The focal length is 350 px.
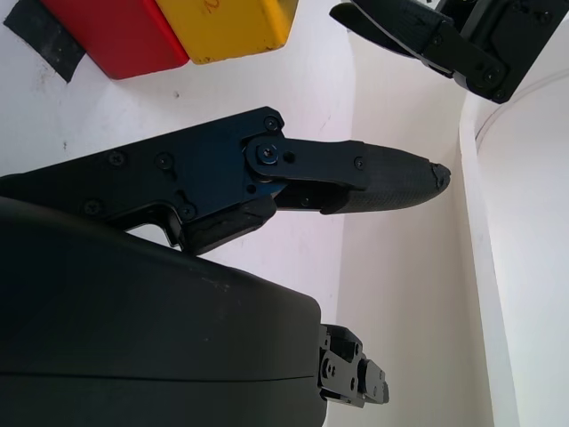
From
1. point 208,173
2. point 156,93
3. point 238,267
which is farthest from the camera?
point 238,267

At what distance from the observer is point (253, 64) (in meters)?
0.341

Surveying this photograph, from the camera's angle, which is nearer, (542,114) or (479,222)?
(479,222)

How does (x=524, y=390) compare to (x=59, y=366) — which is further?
(x=524, y=390)

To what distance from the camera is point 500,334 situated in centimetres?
53.5

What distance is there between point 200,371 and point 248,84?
304mm

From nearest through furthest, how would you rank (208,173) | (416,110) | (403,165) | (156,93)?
(208,173), (403,165), (156,93), (416,110)

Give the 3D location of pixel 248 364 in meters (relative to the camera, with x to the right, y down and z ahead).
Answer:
(-0.009, 0.033, 0.076)

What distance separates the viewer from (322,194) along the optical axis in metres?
0.104

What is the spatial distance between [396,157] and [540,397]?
2.342ft

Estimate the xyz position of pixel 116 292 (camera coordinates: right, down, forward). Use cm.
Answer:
(-2.8, 1.3, 5.6)

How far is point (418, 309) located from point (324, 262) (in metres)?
0.295

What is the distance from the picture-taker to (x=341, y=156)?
3.76 inches

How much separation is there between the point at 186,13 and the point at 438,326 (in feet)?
2.287

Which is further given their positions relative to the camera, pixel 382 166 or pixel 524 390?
pixel 524 390

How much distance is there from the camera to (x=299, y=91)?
472 millimetres

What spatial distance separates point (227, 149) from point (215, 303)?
3.8 cm

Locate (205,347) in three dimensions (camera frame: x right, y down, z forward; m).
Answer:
(-0.017, 0.026, 0.067)

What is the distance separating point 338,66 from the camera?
2.407 ft

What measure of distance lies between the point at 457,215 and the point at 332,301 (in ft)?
1.291

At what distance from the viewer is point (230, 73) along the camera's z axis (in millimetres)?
297

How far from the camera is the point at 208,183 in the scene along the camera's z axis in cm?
8.2

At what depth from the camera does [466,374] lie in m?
0.619
